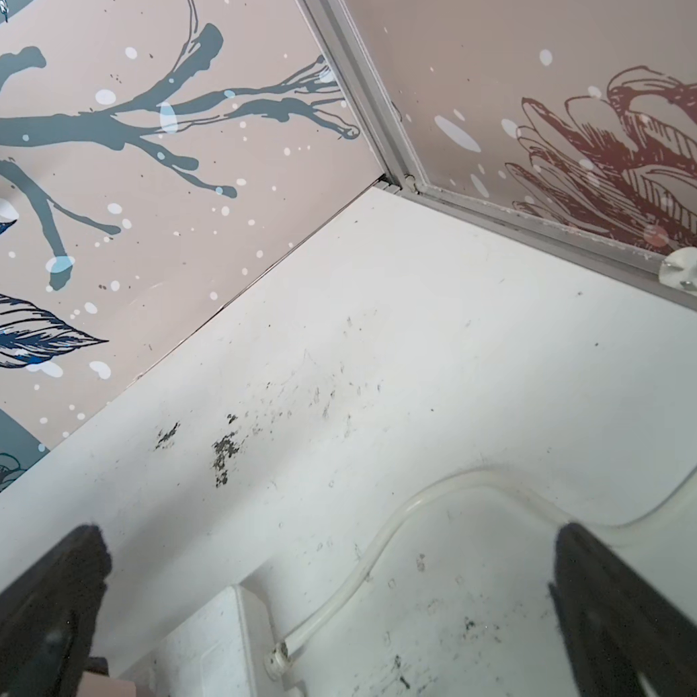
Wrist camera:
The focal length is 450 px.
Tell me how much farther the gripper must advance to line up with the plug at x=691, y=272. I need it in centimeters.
19.1 cm
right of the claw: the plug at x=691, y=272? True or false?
true
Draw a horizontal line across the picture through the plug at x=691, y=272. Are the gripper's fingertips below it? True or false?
true
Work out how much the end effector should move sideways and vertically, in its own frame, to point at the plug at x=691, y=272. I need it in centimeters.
22.8 cm to the right, 3.1 cm down
